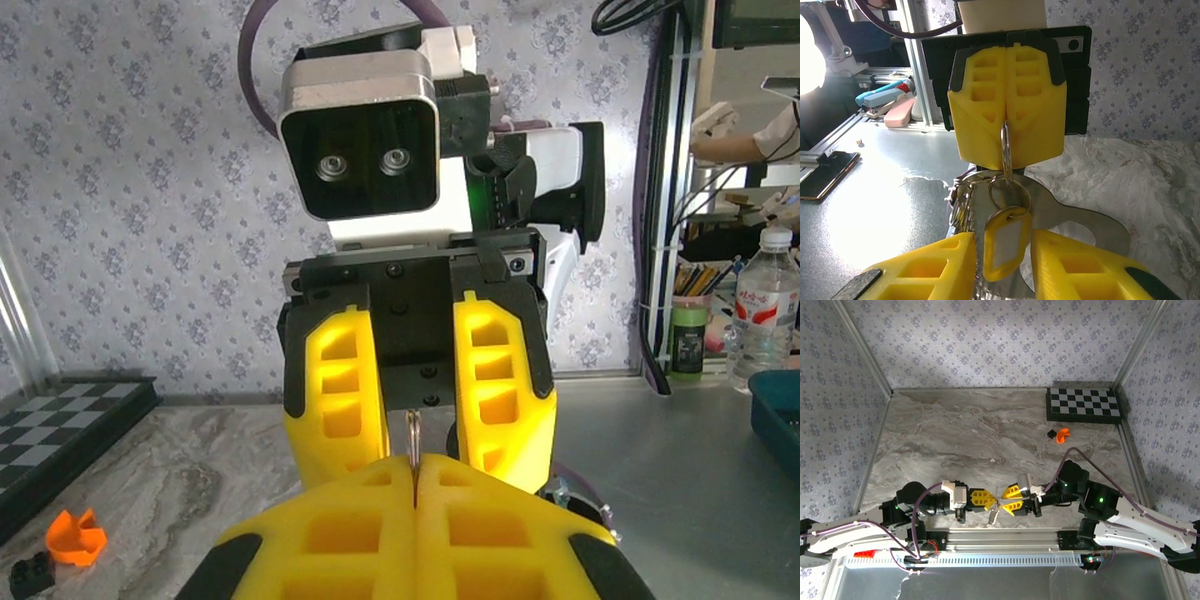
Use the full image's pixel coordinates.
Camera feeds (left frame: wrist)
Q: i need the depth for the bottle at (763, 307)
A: 628 mm.
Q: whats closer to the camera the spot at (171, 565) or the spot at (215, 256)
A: The spot at (171, 565).
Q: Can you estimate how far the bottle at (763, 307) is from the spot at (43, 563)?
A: 873 mm.
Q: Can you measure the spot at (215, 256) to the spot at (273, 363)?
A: 202 mm.
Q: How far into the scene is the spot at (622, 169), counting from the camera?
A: 674 mm.
